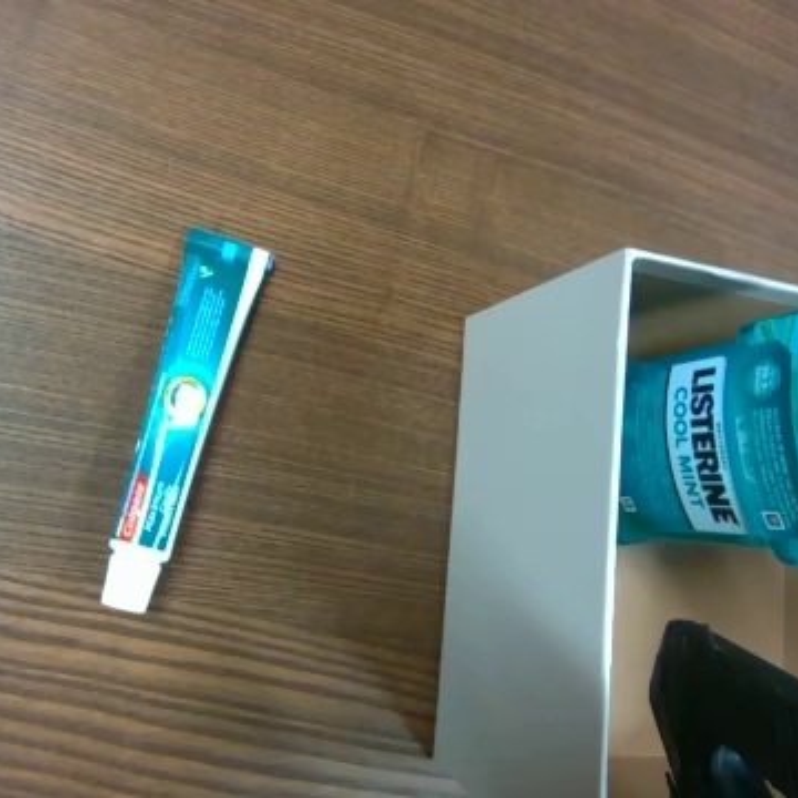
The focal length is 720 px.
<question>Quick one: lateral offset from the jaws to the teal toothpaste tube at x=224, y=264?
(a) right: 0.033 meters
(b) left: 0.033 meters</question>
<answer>(b) left: 0.033 meters</answer>
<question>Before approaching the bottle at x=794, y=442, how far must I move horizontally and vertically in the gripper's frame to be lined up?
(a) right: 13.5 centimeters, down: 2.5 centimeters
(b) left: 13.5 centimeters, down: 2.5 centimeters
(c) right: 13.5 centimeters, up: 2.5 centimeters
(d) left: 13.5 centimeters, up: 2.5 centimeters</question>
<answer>(a) right: 13.5 centimeters, down: 2.5 centimeters</answer>
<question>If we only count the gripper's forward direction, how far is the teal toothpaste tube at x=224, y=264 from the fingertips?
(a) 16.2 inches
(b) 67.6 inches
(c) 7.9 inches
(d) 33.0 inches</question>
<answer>(c) 7.9 inches</answer>
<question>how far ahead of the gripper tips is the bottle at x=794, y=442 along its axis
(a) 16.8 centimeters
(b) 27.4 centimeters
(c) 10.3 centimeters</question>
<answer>(c) 10.3 centimeters</answer>
